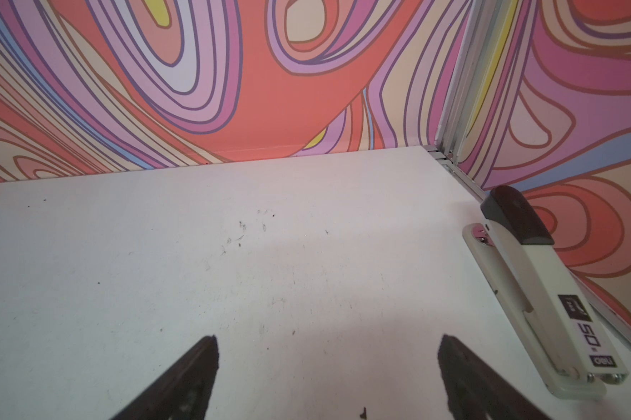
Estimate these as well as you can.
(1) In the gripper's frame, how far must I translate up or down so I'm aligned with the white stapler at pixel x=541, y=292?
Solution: Down by 1.4 inches.
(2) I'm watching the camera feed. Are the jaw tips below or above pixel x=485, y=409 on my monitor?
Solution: Above.
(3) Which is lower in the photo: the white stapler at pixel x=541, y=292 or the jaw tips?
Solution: The jaw tips.
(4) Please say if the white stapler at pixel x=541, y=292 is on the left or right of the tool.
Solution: Right.
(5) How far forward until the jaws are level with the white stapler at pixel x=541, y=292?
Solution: Approximately 2.7 inches.
